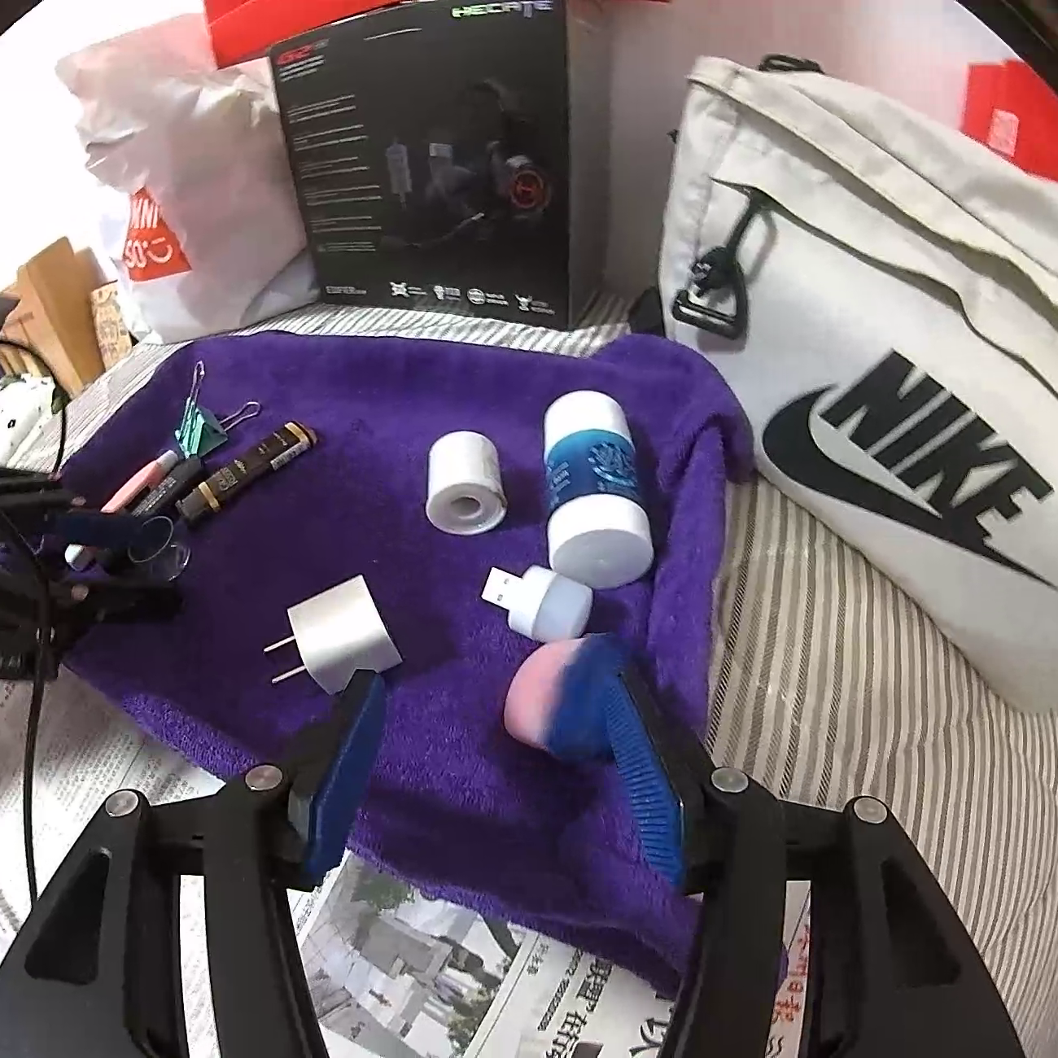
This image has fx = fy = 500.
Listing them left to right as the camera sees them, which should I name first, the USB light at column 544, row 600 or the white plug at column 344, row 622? the white plug
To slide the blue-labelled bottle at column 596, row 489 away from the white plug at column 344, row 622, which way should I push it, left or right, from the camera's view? right
